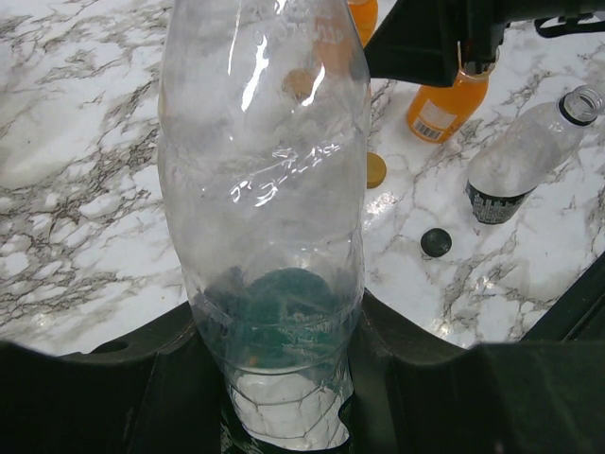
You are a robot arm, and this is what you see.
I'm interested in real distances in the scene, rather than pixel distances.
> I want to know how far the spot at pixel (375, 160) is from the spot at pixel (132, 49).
32cm
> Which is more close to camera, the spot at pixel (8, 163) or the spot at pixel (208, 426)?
That would be the spot at pixel (208, 426).
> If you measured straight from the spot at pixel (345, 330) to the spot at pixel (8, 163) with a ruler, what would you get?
It comes to 43cm.
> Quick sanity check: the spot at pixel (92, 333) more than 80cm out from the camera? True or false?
false
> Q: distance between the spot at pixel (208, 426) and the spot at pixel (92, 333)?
I get 29cm.
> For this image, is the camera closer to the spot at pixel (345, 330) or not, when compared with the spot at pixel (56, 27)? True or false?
true
